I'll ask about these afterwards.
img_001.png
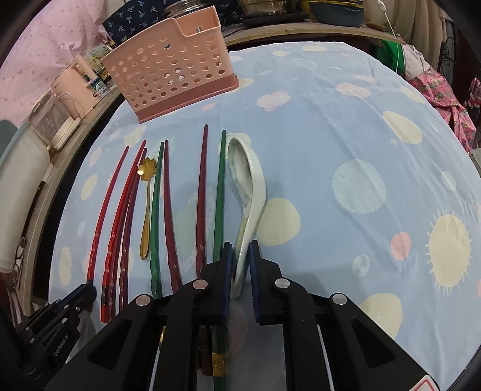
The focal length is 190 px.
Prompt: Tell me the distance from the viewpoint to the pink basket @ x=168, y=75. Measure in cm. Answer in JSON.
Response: {"estimate_cm": 21.3}

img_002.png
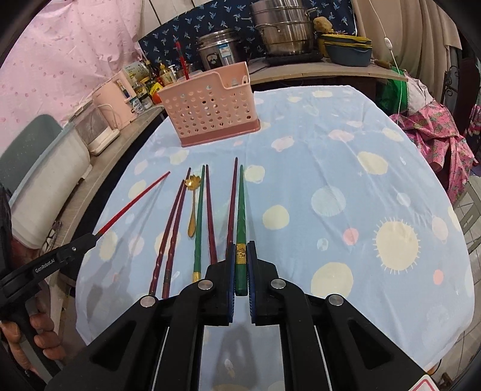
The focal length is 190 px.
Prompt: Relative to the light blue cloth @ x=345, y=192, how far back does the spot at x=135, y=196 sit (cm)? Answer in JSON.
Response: {"estimate_cm": 12.7}

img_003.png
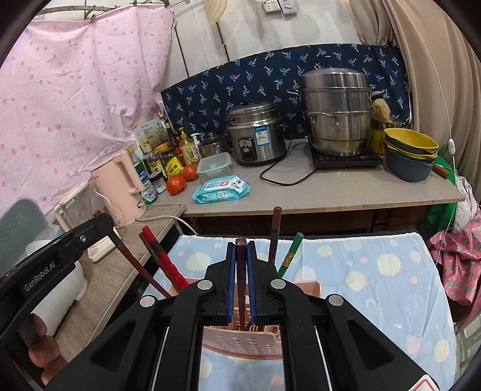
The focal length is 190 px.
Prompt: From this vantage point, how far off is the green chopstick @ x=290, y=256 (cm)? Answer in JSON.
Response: {"estimate_cm": 18.0}

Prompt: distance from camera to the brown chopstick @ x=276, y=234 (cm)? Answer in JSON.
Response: {"estimate_cm": 17.4}

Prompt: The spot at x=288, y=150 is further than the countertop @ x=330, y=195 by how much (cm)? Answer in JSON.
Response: {"estimate_cm": 37.6}

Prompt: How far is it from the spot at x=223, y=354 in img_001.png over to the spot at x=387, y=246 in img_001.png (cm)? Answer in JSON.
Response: {"estimate_cm": 13.1}

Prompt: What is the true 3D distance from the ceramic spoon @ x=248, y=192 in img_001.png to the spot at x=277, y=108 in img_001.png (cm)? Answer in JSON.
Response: {"estimate_cm": 11.7}

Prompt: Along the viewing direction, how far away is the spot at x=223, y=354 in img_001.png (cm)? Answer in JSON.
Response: {"estimate_cm": 9.1}

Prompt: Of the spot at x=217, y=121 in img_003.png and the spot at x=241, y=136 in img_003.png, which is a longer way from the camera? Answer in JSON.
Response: {"estimate": "spot at x=217, y=121 in img_003.png"}

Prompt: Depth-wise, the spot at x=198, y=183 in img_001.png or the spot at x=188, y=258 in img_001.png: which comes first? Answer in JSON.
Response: {"estimate": "spot at x=188, y=258 in img_001.png"}

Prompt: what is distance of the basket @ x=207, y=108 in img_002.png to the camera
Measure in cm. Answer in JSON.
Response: {"estimate_cm": 33.8}

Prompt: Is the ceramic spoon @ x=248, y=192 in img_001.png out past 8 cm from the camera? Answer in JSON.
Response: {"estimate": true}

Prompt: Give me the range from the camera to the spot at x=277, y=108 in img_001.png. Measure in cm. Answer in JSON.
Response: {"estimate_cm": 18.9}

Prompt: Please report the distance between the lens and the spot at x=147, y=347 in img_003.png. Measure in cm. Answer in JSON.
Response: {"estimate_cm": 4.1}

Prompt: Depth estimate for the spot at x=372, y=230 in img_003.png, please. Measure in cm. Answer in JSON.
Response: {"estimate_cm": 61.7}

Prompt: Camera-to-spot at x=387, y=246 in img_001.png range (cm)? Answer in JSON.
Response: {"estimate_cm": 9.6}

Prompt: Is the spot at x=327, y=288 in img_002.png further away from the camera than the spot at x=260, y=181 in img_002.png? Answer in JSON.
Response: {"estimate": false}

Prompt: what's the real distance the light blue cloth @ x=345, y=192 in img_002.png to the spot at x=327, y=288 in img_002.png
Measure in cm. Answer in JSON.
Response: {"estimate_cm": 12.6}

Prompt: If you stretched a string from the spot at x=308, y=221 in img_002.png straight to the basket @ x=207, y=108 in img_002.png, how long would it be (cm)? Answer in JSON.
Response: {"estimate_cm": 28.7}

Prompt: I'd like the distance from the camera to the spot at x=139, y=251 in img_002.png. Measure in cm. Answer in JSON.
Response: {"estimate_cm": 25.3}

